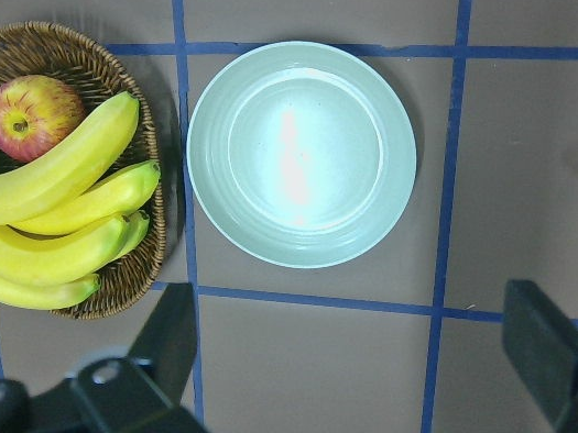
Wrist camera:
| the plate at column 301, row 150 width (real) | 19.7 cm. |
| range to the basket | 45.0 cm. |
